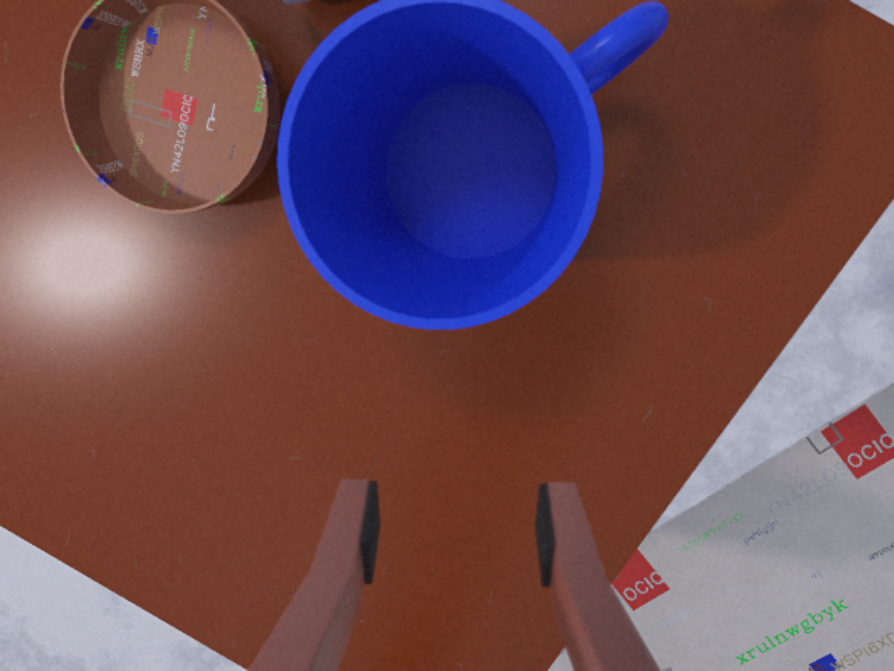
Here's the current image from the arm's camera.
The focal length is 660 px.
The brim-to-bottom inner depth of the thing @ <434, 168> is 9cm.
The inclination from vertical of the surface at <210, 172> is 90°.
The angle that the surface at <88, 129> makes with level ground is 83°.
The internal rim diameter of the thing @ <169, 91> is 9cm.
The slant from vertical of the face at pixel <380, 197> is 5°.
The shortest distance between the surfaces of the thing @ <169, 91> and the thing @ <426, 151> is 4cm.
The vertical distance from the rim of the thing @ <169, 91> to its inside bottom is 2cm.
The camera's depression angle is 75°.
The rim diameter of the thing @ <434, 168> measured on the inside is 9cm.
